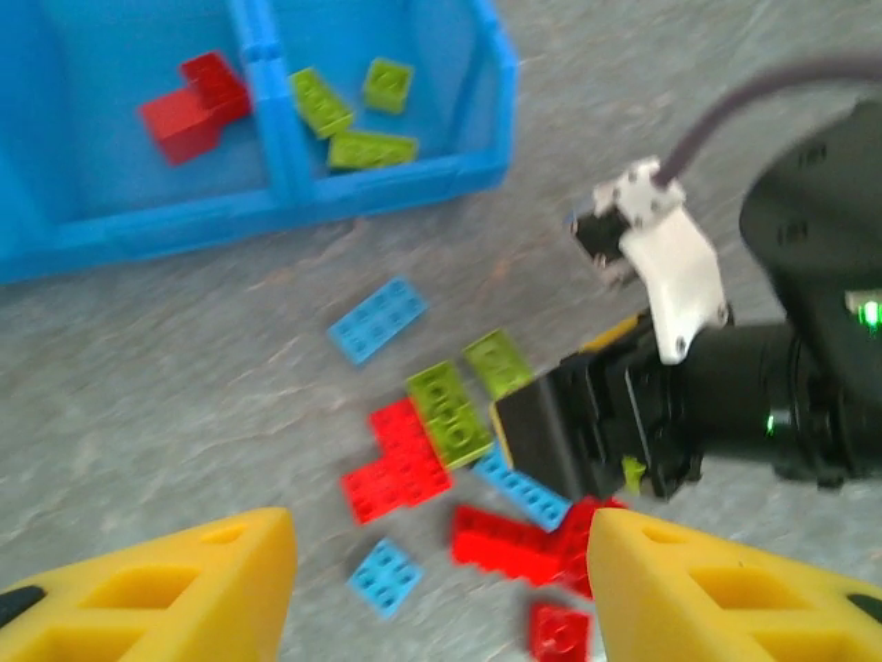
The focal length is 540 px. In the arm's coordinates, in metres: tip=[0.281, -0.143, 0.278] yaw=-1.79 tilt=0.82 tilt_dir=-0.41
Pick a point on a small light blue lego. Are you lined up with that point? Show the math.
Small light blue lego: pixel (387, 575)
Spot straight below the gripper: (360, 531)
Error right in the picture ≈ 0.017 m
Error up in the picture ≈ -0.025 m
Picture right, in the arm's axes = (cos(yaw), sin(yaw)) = (cos(-1.79), sin(-1.79)) = (-0.217, -0.976)
Picture up, in the arm's axes = (-sin(yaw), cos(yaw)) = (0.976, -0.217)
Move = error right · picture right + error up · picture up = 0.017 · (-0.217, -0.976) + (-0.025) · (0.976, -0.217) = (-0.028, -0.011) m
New position = tip + move = (0.281, -0.143) + (-0.028, -0.011) = (0.253, -0.154) m
Length of the move = √((-0.028)² + (-0.011)²) = 0.030 m
Lined up (within 0.02 m)? 0.030 ≥ 0.02, so no
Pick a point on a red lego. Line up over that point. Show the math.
Red lego: pixel (558, 628)
Spot straight below the gripper: (360, 531)
Error right in the picture ≈ 0.119 m
Error up in the picture ≈ -0.055 m
Picture right, in the arm's axes = (cos(yaw), sin(yaw)) = (cos(-1.79), sin(-1.79)) = (-0.217, -0.976)
Picture up, in the arm's axes = (-sin(yaw), cos(yaw)) = (0.976, -0.217)
Move = error right · picture right + error up · picture up = 0.119 · (-0.217, -0.976) + (-0.055) · (0.976, -0.217) = (-0.080, -0.104) m
New position = tip + move = (0.281, -0.143) + (-0.080, -0.104) = (0.201, -0.247) m
Length of the move = √((-0.080)² + (-0.104)²) = 0.131 m
Lined up already (within 0.02 m)? 0.131 ≥ 0.02, so no
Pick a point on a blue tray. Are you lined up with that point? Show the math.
Blue tray: pixel (93, 196)
Spot straight below the gripper: (360, 531)
Error right in the picture ≈ -0.198 m
Error up in the picture ≈ 0.223 m
Picture right, in the arm's axes = (cos(yaw), sin(yaw)) = (cos(-1.79), sin(-1.79)) = (-0.217, -0.976)
Picture up, in the arm's axes = (-sin(yaw), cos(yaw)) = (0.976, -0.217)
Move = error right · picture right + error up · picture up = -0.198 · (-0.217, -0.976) + 0.223 · (0.976, -0.217) = (0.261, 0.145) m
New position = tip + move = (0.281, -0.143) + (0.261, 0.145) = (0.542, 0.002) m
Length of the move = √(0.261² + 0.145²) = 0.299 m
Lined up (within 0.02 m)? 0.299 ≥ 0.02, so no
